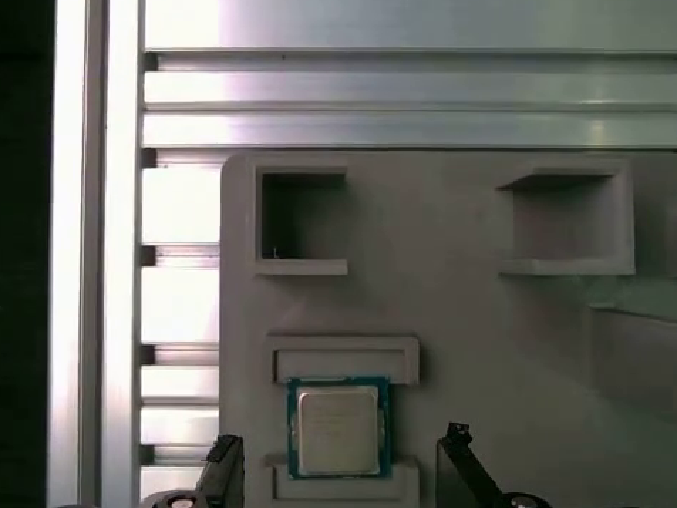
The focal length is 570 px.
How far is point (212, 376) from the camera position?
22.7cm

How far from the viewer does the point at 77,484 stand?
22.3cm

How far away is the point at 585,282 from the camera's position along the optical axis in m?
0.23

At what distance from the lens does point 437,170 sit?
225 millimetres

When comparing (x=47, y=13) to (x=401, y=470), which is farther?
(x=47, y=13)

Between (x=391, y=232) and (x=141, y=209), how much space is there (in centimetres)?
10.2

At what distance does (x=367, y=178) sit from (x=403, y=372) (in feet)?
0.25

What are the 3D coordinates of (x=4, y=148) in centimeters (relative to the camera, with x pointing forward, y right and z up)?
(105.9, -65.5, 20.7)

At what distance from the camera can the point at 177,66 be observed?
230 millimetres

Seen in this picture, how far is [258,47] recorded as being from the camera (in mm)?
228

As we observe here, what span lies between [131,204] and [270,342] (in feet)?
0.27

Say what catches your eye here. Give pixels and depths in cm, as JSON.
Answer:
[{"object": "small silvery square cpu", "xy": [337, 426], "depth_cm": 20.8}, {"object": "grey moulded tray", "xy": [522, 356], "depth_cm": 22.5}]

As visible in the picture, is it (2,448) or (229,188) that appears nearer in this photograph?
(229,188)

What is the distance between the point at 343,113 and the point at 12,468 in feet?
3.73

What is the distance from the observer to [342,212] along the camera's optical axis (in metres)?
0.22

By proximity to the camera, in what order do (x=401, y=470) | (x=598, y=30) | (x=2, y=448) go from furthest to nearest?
1. (x=2, y=448)
2. (x=598, y=30)
3. (x=401, y=470)

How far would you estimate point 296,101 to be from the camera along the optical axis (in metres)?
0.23

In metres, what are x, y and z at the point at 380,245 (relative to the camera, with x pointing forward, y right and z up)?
(0.223, 0.016, 0.004)
